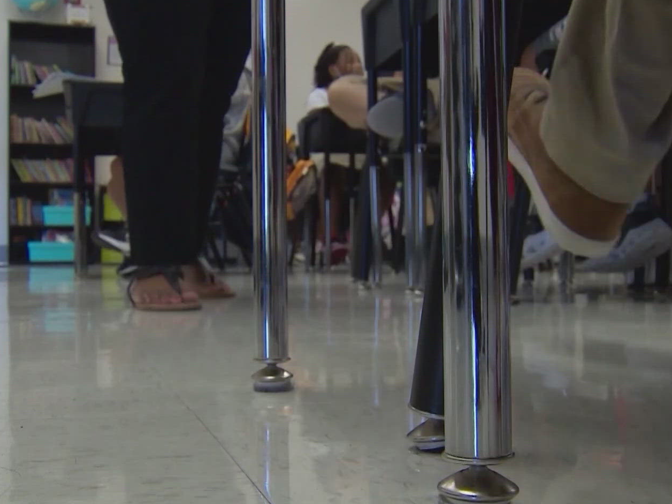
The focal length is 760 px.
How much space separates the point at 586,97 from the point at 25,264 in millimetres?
5168

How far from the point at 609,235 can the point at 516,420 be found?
0.37m

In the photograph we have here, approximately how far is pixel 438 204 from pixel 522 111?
1.54 ft

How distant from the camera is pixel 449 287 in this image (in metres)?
0.31

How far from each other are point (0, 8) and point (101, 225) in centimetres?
168

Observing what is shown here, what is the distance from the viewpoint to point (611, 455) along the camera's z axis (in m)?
0.44

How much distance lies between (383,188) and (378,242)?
1.10 metres

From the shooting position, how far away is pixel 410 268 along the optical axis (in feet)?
6.29

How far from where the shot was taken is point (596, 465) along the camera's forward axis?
0.42 meters

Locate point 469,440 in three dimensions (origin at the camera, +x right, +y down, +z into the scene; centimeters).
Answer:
(5, 8, 30)

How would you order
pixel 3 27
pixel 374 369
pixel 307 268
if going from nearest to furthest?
pixel 374 369 → pixel 307 268 → pixel 3 27

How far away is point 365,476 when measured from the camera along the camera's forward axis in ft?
1.34

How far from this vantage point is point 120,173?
2.89 m

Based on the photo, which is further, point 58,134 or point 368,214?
point 58,134

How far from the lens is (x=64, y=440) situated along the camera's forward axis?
51 centimetres

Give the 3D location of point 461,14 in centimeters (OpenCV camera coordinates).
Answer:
(5, -10, 31)

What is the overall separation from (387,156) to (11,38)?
12.5 feet

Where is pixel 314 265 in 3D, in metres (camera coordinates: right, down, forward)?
(-0.12, 0.07, 4.14)

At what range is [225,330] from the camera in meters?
1.16

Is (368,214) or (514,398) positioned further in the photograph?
(368,214)

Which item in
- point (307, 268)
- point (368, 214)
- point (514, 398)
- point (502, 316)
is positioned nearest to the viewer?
point (502, 316)

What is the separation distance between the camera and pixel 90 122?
271 cm

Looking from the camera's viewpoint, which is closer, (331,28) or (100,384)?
(100,384)
